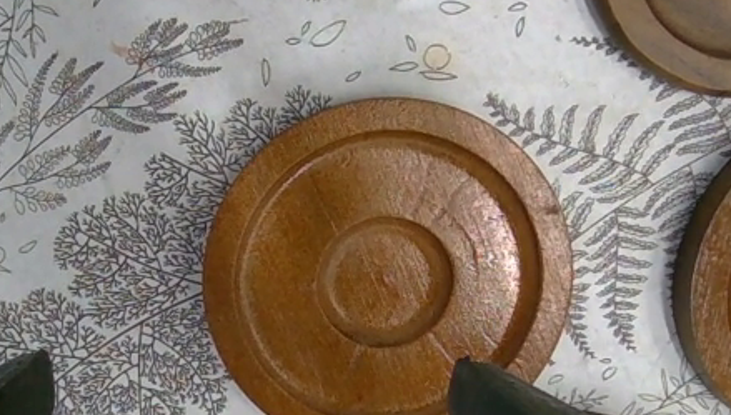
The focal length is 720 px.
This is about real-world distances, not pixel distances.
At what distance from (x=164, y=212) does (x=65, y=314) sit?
4.7 centimetres

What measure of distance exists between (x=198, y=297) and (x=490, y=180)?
3.75 inches

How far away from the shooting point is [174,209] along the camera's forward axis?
0.217 m

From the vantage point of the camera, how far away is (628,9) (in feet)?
0.703

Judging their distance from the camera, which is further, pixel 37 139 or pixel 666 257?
pixel 666 257

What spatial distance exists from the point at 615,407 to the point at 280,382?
0.360 feet

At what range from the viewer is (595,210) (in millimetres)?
230

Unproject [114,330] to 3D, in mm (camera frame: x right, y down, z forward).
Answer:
(-82, 40, 221)

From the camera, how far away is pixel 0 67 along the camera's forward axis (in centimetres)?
20.7

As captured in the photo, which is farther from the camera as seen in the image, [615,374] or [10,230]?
[615,374]

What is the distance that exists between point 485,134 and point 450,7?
1.49 inches

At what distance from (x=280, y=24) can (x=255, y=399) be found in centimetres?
11.3

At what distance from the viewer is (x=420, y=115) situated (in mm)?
210

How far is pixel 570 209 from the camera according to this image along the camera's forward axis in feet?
0.752

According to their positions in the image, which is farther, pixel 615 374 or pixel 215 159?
pixel 615 374

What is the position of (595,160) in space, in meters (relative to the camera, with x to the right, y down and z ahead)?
(0.067, -0.013, 0.228)

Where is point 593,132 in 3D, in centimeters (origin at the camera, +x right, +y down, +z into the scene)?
(6.6, -2.1, 22.6)

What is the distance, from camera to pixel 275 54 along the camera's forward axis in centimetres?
21.4

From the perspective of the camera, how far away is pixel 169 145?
21.5 centimetres

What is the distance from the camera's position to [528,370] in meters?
0.224

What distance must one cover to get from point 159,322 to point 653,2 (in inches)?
6.72
